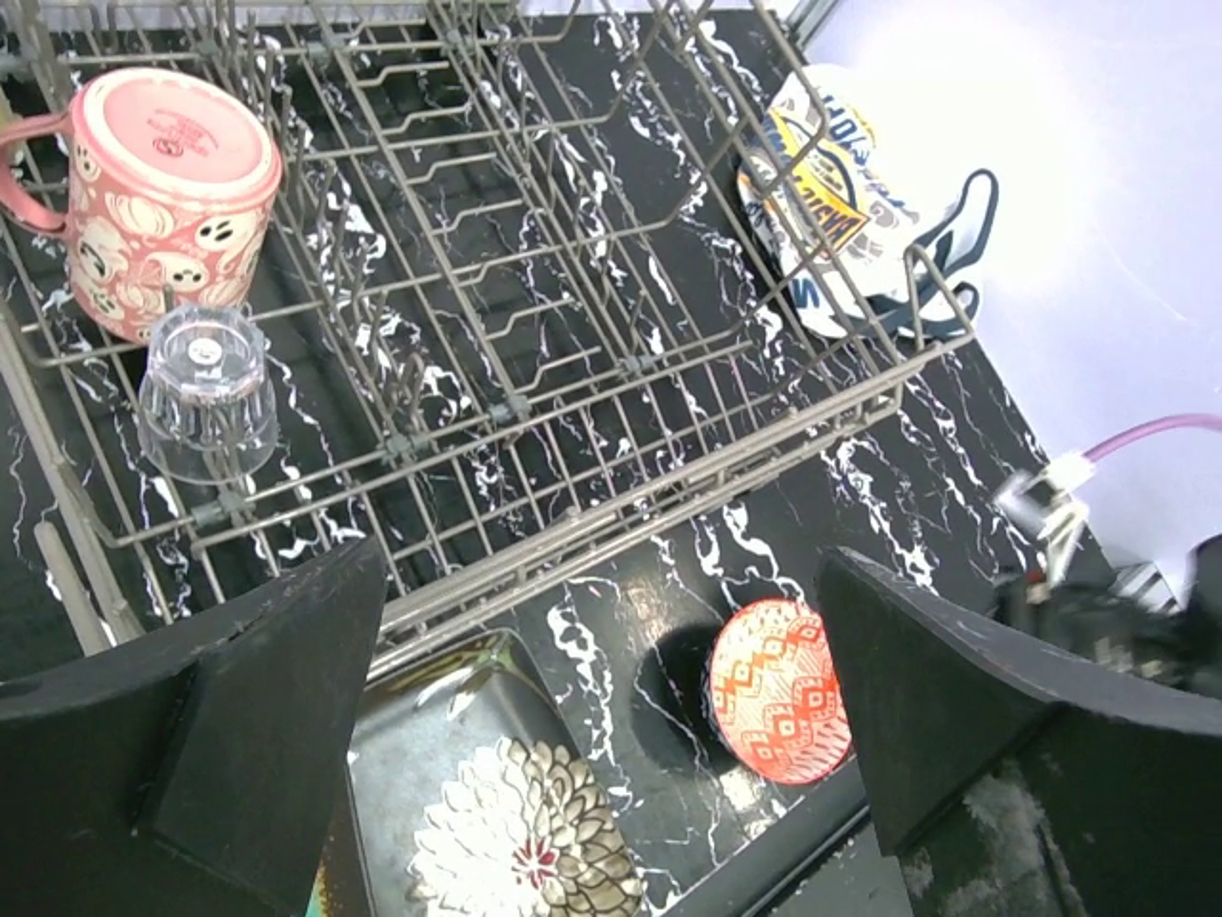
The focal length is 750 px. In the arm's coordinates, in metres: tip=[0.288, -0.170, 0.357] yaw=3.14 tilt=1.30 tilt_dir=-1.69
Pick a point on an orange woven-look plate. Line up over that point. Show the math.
Orange woven-look plate: at (774, 688)
Going straight down, the gripper lands at: (377, 709)
Gap right in the picture: about 0.243 m
Gap up in the picture: about 0.019 m
Picture right, in the arm's axes = (cos(yaw), sin(yaw)) = (cos(3.14), sin(3.14)) = (-1.000, 0.002)
Picture up, in the arm's axes = (-sin(yaw), cos(yaw)) = (-0.002, -1.000)
Move = gap right * picture right + gap up * picture up = 0.243 * (-1.000, 0.002) + 0.019 * (-0.002, -1.000) = (-0.243, -0.019) m
Target = tip + move = (0.288, -0.170) + (-0.243, -0.019) = (0.045, -0.189) m
Length of the move = sqrt((-0.243)^2 + (-0.019)^2) = 0.244 m
Lined up before the move (within 0.02 m)? 0.244 >= 0.02, so no
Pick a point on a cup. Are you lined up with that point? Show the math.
Cup: at (176, 170)
Going straight down, the gripper lands at: (377, 709)
Gap right in the picture: about -0.138 m
Gap up in the picture: about 0.213 m
Picture right, in the arm's axes = (cos(yaw), sin(yaw)) = (cos(3.14), sin(3.14)) = (-1.000, 0.002)
Picture up, in the arm's axes = (-sin(yaw), cos(yaw)) = (-0.002, -1.000)
Move = gap right * picture right + gap up * picture up = -0.138 * (-1.000, 0.002) + 0.213 * (-0.002, -1.000) = (0.138, -0.213) m
Target = tip + move = (0.288, -0.170) + (0.138, -0.213) = (0.426, -0.383) m
Length of the move = sqrt(0.138^2 + (-0.213)^2) = 0.254 m
Lined up (within 0.02 m)? 0.254 >= 0.02, so no
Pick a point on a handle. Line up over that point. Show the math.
Handle: at (48, 220)
Going straight down, the gripper lands at: (377, 709)
Gap right in the picture: about -0.211 m
Gap up in the picture: about 0.233 m
Picture right, in the arm's axes = (cos(yaw), sin(yaw)) = (cos(3.14), sin(3.14)) = (-1.000, 0.002)
Picture up, in the arm's axes = (-sin(yaw), cos(yaw)) = (-0.002, -1.000)
Move = gap right * picture right + gap up * picture up = -0.211 * (-1.000, 0.002) + 0.233 * (-0.002, -1.000) = (0.211, -0.233) m
Target = tip + move = (0.288, -0.170) + (0.211, -0.233) = (0.499, -0.403) m
Length of the move = sqrt(0.211^2 + (-0.233)^2) = 0.314 m
Lined up before the move (within 0.02 m)? 0.314 >= 0.02, so no
